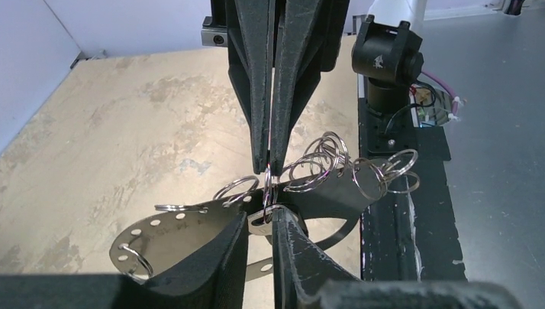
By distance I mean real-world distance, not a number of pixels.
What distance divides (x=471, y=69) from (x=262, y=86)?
0.552m

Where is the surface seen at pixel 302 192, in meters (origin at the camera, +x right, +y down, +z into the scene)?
(0.015, 0.018, 0.157)

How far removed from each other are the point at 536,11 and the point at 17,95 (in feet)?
3.602

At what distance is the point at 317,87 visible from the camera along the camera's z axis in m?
0.606

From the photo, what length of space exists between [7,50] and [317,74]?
83.2 cm

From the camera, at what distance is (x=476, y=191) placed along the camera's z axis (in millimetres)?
407

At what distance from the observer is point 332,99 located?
22.79 inches

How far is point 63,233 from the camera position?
50.8 cm

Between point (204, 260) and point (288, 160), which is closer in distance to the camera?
point (204, 260)

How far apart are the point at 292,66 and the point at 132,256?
0.124 metres

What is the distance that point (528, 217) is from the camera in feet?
1.224

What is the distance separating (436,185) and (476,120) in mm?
139

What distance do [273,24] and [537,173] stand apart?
1.449ft

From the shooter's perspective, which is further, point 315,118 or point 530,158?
point 315,118

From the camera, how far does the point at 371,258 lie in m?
0.387

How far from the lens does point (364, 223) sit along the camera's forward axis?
41.6cm

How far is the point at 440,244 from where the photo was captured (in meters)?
0.375

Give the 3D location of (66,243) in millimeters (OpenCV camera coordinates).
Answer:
(-310, 134, 494)

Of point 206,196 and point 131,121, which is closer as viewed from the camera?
point 206,196

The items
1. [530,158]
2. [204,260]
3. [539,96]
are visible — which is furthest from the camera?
[539,96]

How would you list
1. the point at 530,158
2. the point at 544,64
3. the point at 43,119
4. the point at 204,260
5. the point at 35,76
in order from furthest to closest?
the point at 35,76
the point at 43,119
the point at 544,64
the point at 530,158
the point at 204,260

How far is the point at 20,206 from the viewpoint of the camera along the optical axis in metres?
0.566

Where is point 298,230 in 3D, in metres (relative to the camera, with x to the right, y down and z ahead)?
(0.009, 0.027, 0.116)
